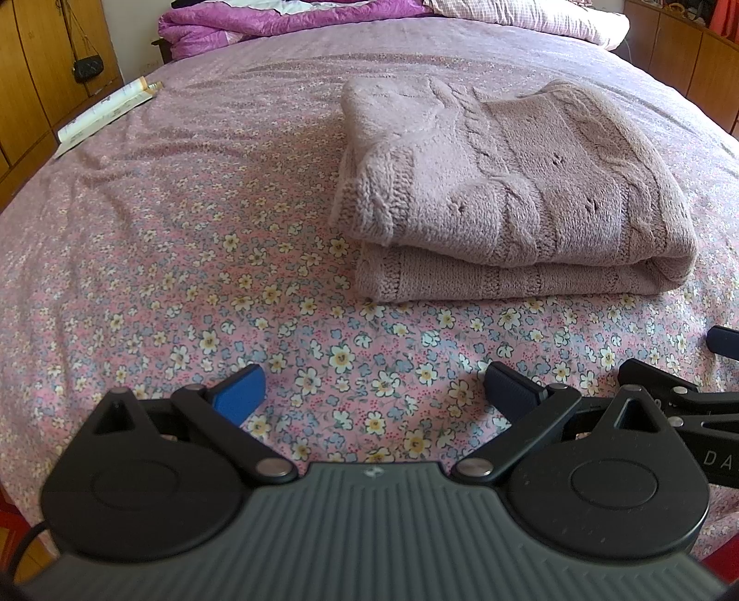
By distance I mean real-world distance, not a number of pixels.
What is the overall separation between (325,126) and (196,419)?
279 mm

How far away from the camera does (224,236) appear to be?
0.203 m

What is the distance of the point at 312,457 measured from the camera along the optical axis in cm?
12.6

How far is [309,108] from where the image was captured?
320 mm

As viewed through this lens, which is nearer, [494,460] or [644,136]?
[494,460]

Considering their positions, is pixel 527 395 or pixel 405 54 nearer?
pixel 527 395

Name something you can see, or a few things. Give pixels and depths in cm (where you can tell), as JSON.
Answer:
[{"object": "mauve cable-knit sweater", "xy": [503, 184]}, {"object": "long cream tube", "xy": [106, 110], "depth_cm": 53.9}, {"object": "floral bedsheet", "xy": [184, 258], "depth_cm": 19.0}]

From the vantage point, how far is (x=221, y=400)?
0.098 metres

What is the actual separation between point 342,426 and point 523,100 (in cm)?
24.5

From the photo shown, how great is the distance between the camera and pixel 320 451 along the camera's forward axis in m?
0.128

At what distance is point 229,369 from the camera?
149 millimetres

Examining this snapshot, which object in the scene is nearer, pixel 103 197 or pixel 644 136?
pixel 644 136

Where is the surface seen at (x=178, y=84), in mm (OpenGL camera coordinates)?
(-422, 433, -557)

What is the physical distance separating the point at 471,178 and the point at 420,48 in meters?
0.531

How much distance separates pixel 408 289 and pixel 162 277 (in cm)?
14.7

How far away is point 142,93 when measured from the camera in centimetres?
58.5

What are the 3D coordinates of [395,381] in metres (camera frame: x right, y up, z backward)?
(0.009, -0.042, -0.146)

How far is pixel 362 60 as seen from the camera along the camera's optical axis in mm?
457
